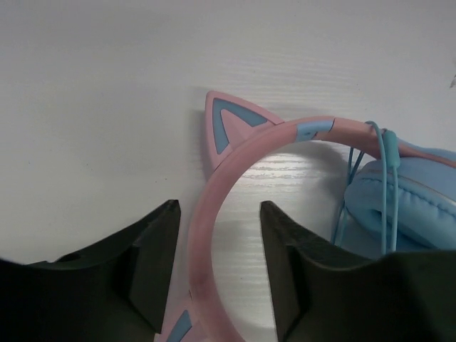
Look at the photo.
The jaws are nearer to one of the cat ear located at (235, 120) and the light blue ear cup, namely the cat ear.
In the pointing direction, the distance still to close between the jaws and the pink headband is 4.0 cm.
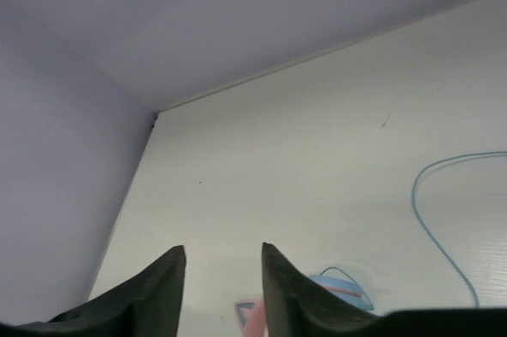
In the pointing direction, the distance still to close between the jaws and the cat ear located at (244, 307) is 12.8 cm.
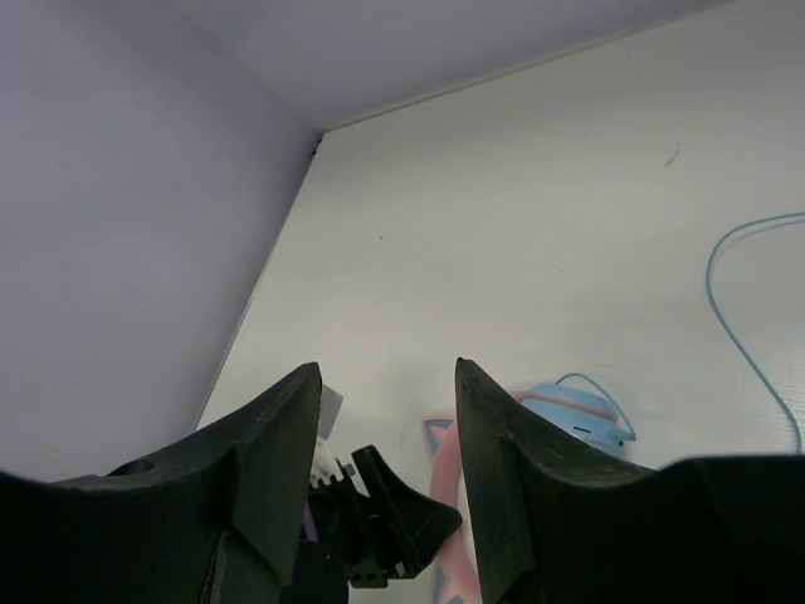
In the pointing direction, the distance still to close between the jaws and the cat ear located at (437, 424) is 15.0 cm.
